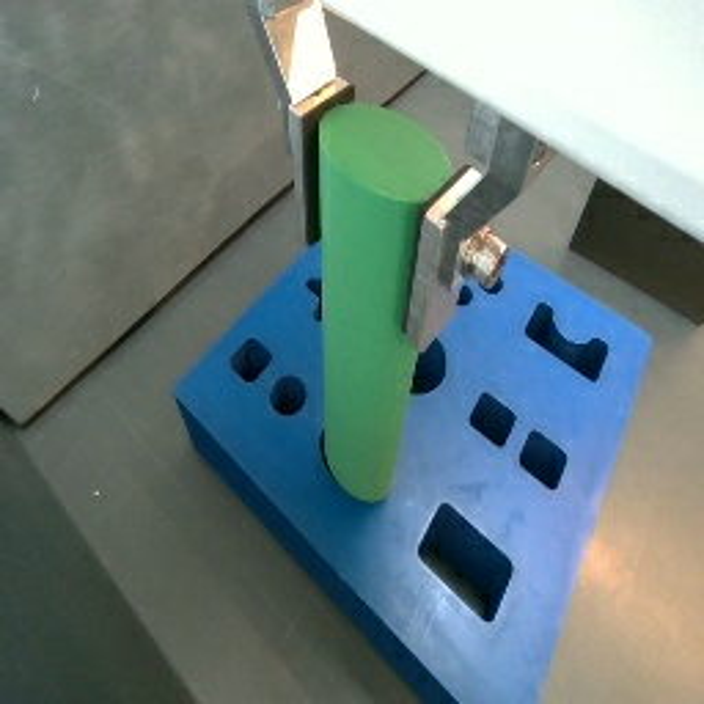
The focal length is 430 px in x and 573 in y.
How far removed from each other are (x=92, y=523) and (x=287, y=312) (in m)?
0.161

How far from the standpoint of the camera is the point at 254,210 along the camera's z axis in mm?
409

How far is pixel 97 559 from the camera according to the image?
10.26 inches

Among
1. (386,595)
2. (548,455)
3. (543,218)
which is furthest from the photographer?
(543,218)

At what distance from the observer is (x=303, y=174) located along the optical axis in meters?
0.137

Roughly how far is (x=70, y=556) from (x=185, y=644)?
0.239ft

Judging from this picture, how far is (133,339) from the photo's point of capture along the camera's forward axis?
344mm

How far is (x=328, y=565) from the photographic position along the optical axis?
0.707 feet

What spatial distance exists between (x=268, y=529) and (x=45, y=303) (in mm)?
203

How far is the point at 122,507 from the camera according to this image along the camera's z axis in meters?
0.277

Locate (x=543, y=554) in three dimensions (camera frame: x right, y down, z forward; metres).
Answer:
(0.102, 0.076, 0.218)

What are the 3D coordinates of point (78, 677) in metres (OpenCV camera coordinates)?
(-0.099, 0.090, 0.159)

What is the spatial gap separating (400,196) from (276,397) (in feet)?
0.575

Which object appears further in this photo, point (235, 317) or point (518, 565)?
point (235, 317)

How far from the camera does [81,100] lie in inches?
12.64

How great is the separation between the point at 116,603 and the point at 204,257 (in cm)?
22.1

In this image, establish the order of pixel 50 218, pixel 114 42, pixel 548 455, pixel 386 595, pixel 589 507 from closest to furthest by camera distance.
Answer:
pixel 386 595, pixel 589 507, pixel 548 455, pixel 50 218, pixel 114 42

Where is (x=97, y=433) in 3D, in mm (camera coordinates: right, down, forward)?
(-174, 41, 303)

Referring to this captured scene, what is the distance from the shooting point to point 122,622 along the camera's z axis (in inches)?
8.90

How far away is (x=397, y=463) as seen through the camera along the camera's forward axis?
0.241m

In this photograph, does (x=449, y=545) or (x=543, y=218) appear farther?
(x=543, y=218)

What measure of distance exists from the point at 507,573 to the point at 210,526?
0.177 metres

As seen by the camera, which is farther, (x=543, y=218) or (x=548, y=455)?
(x=543, y=218)
